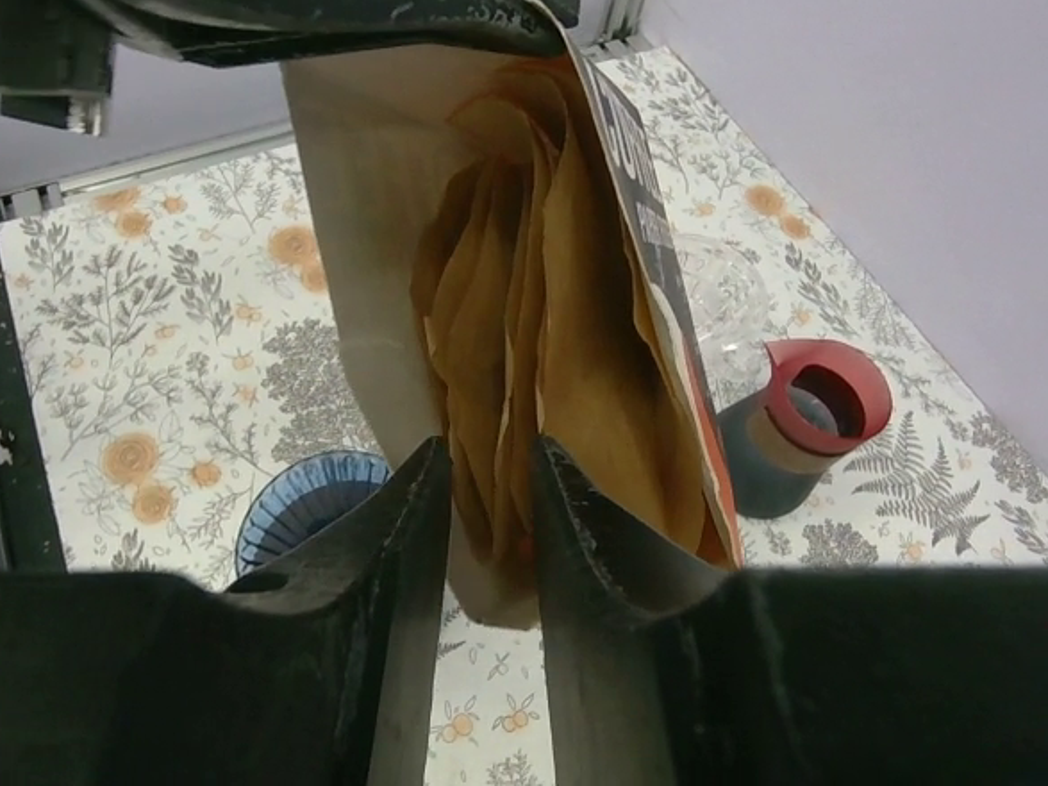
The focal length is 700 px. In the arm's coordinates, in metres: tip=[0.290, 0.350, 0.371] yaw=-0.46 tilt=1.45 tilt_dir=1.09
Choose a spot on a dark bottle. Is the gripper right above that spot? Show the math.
Dark bottle: pixel (822, 402)
Going straight down, the gripper lands at: (482, 475)
Gap right in the picture: about 0.237 m
Gap up in the picture: about 0.157 m
Picture right, in the arm's axes = (cos(yaw), sin(yaw)) = (cos(-0.46), sin(-0.46)) = (0.896, -0.444)
Picture up, in the arm's axes = (-sin(yaw), cos(yaw)) = (0.444, 0.896)
Move = gap right * picture right + gap up * picture up = 0.237 * (0.896, -0.444) + 0.157 * (0.444, 0.896) = (0.282, 0.035) m
New position = tip + move = (0.290, 0.350) + (0.282, 0.035) = (0.572, 0.385) m
Distance to move = sqrt(0.282^2 + 0.035^2) = 0.284 m
Lined up (within 0.02 m)? 0.284 >= 0.02, so no
